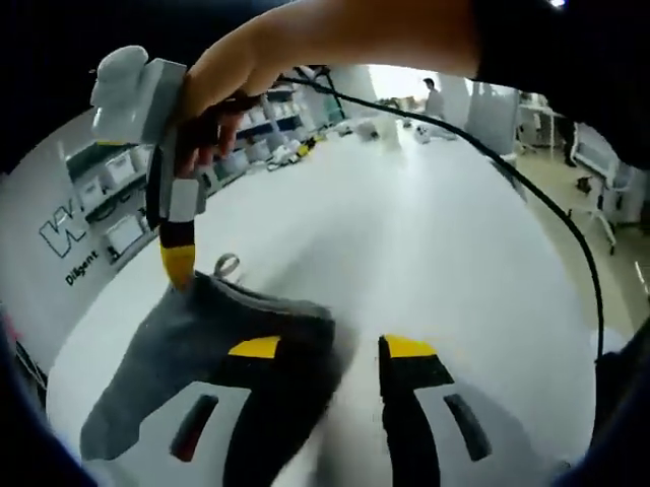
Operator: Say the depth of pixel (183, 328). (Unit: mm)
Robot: 138
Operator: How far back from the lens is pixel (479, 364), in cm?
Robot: 9.0
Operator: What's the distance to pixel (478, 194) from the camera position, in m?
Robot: 0.237
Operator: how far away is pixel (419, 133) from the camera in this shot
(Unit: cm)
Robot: 53.1
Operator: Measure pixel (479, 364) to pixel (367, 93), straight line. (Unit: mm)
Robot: 5908
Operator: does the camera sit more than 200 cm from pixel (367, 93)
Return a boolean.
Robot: True
